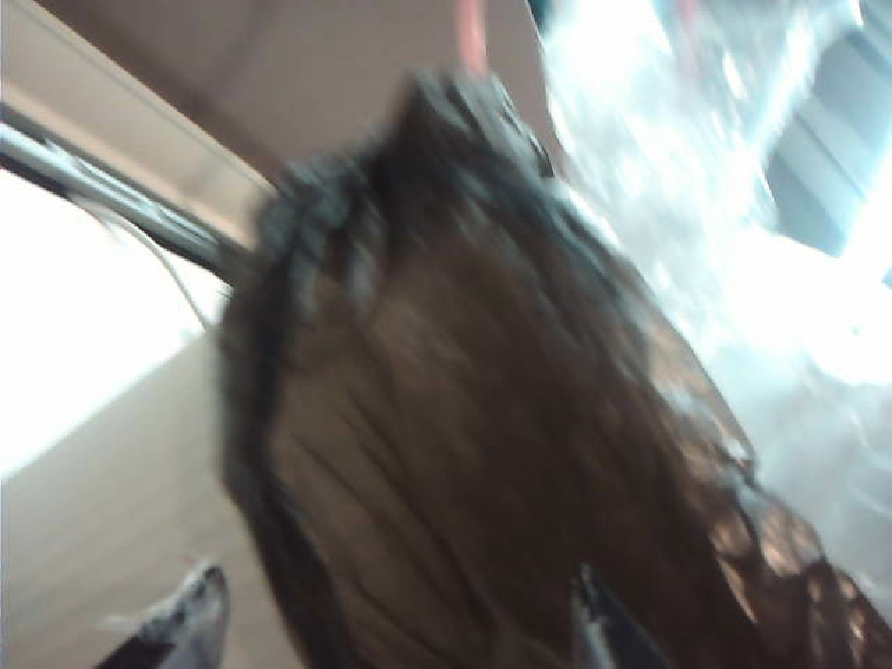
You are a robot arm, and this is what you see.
> Is the gripper lined up with the black garbage bag @ [471, 414] to within 1 in? Reply YES or NO.
YES
